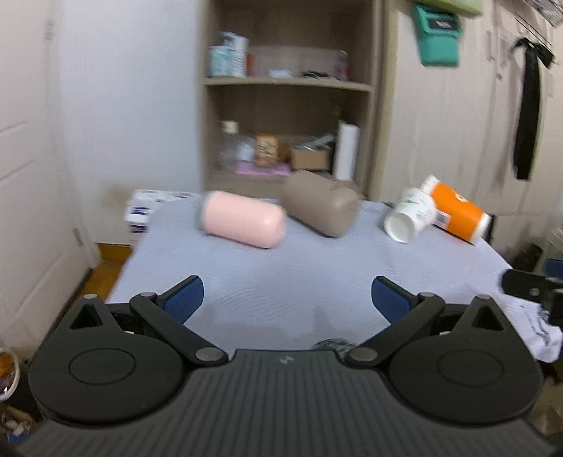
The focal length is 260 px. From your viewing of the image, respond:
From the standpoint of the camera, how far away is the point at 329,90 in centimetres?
90.1

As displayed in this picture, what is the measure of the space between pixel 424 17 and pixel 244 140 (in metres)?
0.734

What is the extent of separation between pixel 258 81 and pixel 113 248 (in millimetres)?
1265

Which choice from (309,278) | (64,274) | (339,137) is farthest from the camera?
(64,274)

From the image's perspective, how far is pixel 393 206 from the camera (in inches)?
19.56

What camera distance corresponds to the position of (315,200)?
37.1 centimetres

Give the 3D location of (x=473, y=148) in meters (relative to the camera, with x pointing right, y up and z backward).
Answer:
(0.614, 0.222, -0.669)

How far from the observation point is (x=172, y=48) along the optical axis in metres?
0.843

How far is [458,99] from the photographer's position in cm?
59.4

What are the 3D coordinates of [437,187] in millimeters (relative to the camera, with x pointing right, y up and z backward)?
(276, 53, -412)

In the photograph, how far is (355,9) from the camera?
0.656m

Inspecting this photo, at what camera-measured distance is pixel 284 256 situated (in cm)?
34.4

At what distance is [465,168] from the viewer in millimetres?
702

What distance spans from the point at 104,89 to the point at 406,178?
128.7 cm

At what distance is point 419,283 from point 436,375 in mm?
294

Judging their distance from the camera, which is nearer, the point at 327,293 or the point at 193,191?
the point at 327,293

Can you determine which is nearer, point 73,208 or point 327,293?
point 327,293

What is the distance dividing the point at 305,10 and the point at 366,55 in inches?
12.98

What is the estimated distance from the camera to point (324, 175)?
0.874 metres

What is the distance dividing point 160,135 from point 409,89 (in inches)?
38.66

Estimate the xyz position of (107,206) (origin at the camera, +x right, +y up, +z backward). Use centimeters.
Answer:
(-94.8, 5.5, -117.1)

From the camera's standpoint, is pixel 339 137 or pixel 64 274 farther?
pixel 64 274

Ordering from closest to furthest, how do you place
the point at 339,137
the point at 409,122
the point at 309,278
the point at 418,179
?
the point at 309,278 < the point at 409,122 < the point at 418,179 < the point at 339,137
